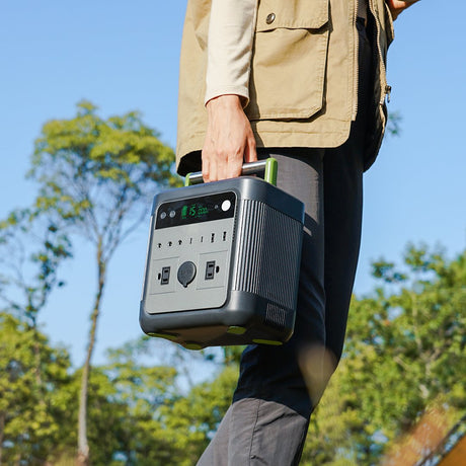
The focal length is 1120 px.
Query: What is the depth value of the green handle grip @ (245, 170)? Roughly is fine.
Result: 182 centimetres.
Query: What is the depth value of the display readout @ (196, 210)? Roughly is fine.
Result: 176 centimetres.
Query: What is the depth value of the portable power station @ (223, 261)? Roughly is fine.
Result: 168 centimetres.
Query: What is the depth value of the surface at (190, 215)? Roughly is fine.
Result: 176 centimetres.
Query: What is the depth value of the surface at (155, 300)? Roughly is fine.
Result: 174 centimetres.
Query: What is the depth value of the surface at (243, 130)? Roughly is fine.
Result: 184 centimetres.
